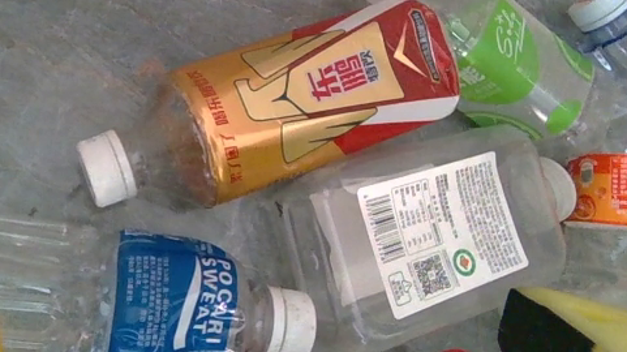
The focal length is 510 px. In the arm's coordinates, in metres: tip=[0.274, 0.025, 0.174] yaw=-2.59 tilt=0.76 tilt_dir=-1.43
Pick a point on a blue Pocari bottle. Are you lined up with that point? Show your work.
Blue Pocari bottle: at (136, 314)
Where the gripper would land if it went straight down: (150, 281)
Offset right in the picture ≈ -0.005 m
Offset up in the picture ≈ -0.011 m
Picture right, in the arm's axes = (cos(yaw), sin(yaw)) = (cos(-2.59), sin(-2.59)) = (-0.852, -0.524)
Picture up, in the arm's axes = (-sin(yaw), cos(yaw)) = (0.524, -0.852)
Move = offset right · picture right + offset up · picture up = -0.005 · (-0.852, -0.524) + (-0.011) · (0.524, -0.852) = (-0.002, 0.012) m
New position = tip + move = (0.274, 0.025) + (-0.002, 0.012) = (0.272, 0.037) m
Length of the move = √((-0.002)² + 0.012²) = 0.012 m
Lined up (within 0.02 m)? 0.012 < 0.02, so yes
